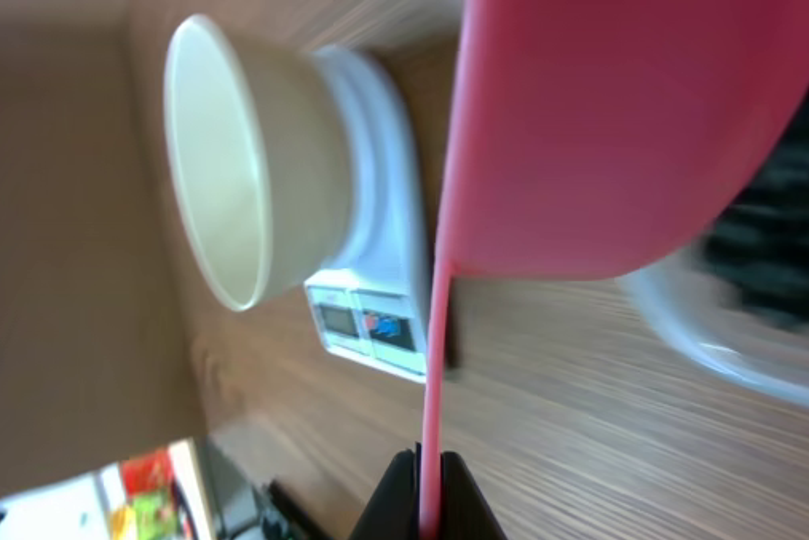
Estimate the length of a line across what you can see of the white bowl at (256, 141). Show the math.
Real size: about 13.4 cm
Edges: (234, 35), (285, 289)
Apparent size = sqrt((285 - 234)^2 + (289 - 35)^2) = 259 px
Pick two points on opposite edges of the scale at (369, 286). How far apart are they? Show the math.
Real size: about 20.7 cm
Edges: (364, 362), (377, 64)
Apparent size = sqrt((377 - 364)^2 + (362 - 64)^2) = 298 px
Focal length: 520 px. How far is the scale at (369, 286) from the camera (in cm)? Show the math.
Depth = focal length * real size / apparent size = 520 * 20.7 / 298 = 36.1 cm
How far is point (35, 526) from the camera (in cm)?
213.5
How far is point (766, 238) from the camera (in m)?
0.123
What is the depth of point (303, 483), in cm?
63.7
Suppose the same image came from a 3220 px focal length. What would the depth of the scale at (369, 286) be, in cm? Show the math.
Depth = focal length * real size / apparent size = 3220 * 20.7 / 298 = 223.7 cm
